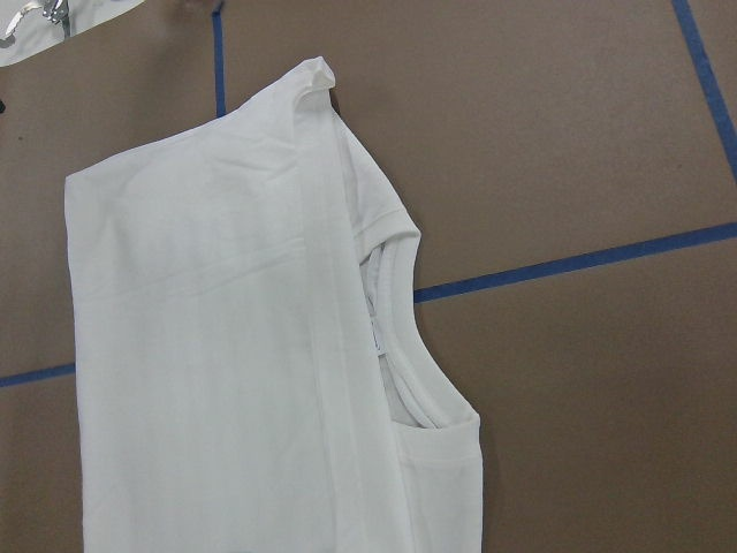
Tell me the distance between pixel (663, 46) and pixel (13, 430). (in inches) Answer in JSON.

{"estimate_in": 25.6}

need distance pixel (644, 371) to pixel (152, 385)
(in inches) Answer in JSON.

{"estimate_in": 15.2}

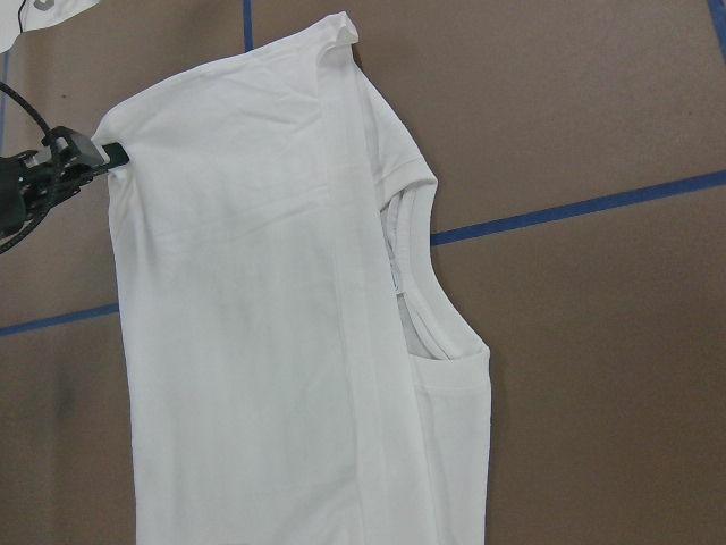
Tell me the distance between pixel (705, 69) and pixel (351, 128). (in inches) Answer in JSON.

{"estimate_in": 10.8}

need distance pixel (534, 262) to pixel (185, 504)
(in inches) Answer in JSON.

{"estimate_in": 14.3}

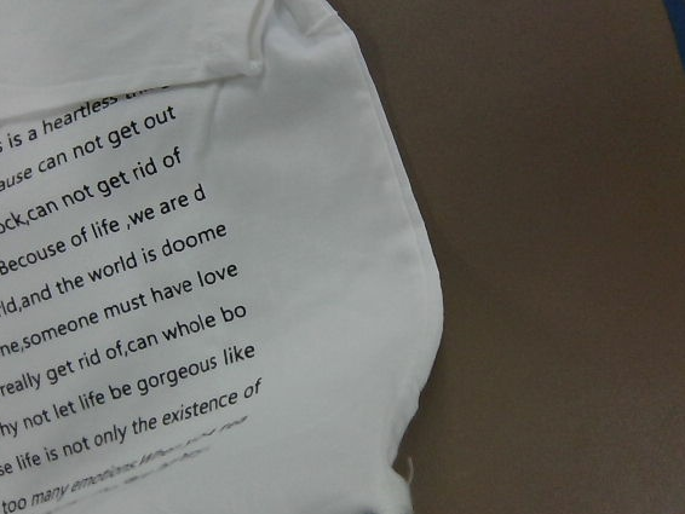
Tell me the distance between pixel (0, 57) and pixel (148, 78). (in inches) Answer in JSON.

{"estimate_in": 3.7}

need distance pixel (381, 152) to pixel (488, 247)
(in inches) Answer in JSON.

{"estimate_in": 2.8}

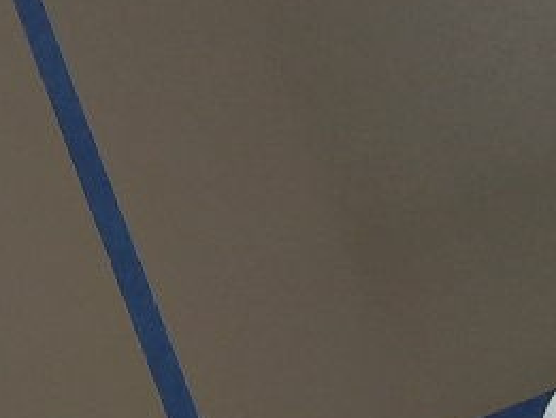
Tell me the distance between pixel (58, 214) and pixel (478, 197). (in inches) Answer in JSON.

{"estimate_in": 5.8}

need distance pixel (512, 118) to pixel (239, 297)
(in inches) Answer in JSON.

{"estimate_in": 4.6}

